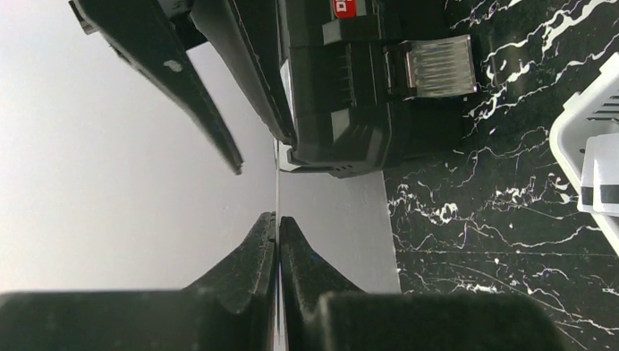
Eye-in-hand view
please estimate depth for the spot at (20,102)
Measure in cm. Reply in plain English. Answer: Roughly 57.4 centimetres from the viewpoint.
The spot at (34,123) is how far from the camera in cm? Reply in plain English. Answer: It's about 57.6 centimetres away.
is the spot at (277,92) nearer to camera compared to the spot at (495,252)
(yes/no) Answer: Yes
